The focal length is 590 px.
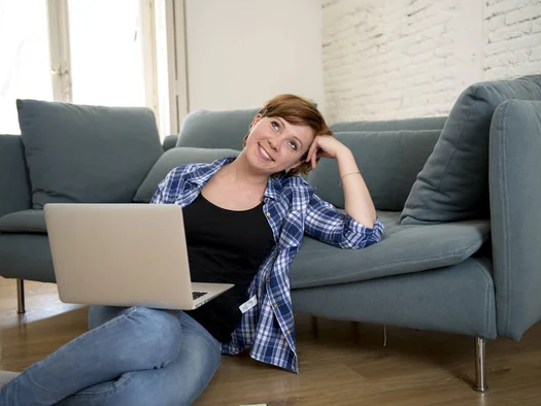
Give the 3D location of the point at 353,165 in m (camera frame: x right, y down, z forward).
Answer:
(0.25, -0.11, 1.75)

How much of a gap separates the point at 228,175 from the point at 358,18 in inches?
122

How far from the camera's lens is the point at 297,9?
4.95 metres

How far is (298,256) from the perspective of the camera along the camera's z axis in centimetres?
183

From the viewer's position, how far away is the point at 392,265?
168 centimetres

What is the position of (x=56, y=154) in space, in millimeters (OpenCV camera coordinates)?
(-983, -224, 2709)

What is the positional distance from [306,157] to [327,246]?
282mm

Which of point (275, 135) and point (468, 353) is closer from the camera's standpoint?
point (275, 135)

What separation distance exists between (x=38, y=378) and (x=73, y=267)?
253 mm

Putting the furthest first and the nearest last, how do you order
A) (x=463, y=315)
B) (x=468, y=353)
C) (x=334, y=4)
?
(x=334, y=4)
(x=468, y=353)
(x=463, y=315)

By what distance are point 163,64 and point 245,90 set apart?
27.1 inches

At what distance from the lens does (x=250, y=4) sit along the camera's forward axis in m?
4.83

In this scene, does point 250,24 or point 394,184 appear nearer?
point 394,184

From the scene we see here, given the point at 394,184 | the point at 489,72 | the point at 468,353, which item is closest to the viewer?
the point at 468,353

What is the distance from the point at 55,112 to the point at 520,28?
235 centimetres

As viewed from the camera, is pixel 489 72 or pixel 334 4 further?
pixel 334 4

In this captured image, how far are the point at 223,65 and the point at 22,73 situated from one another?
1507 millimetres

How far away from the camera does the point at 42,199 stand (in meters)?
2.67

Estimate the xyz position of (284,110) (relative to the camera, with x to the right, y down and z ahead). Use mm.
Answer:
(40, -257, 1650)

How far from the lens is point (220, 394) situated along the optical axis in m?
1.68

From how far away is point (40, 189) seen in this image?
2681mm

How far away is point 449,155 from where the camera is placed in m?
1.79

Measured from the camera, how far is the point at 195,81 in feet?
15.4
